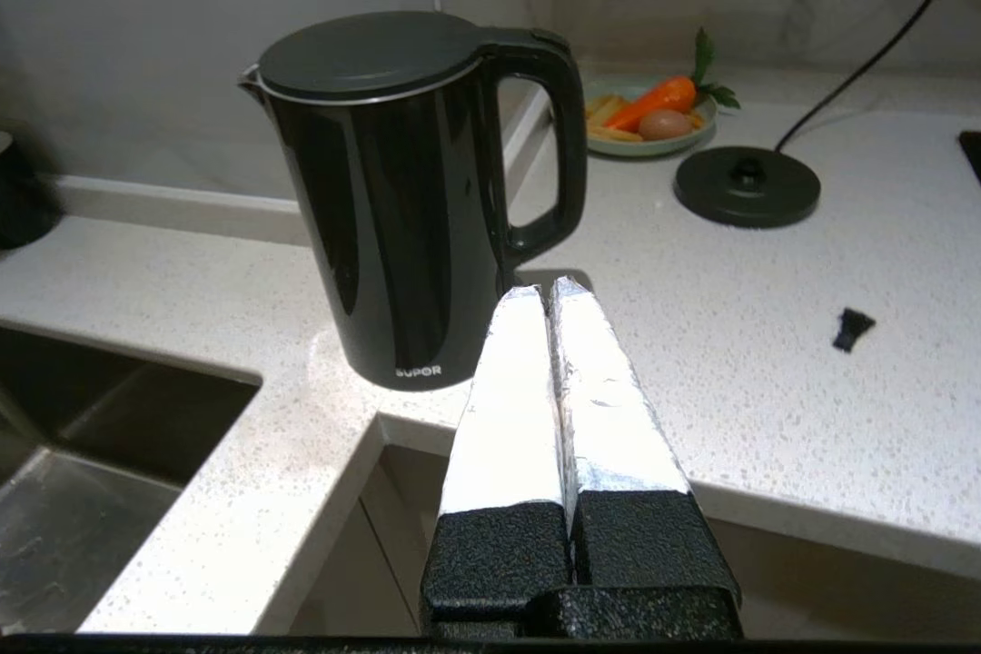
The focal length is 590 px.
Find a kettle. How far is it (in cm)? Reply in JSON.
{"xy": [371, 84], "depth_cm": 30.1}
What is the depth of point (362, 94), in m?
0.300
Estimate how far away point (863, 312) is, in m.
0.478
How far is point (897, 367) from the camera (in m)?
0.435
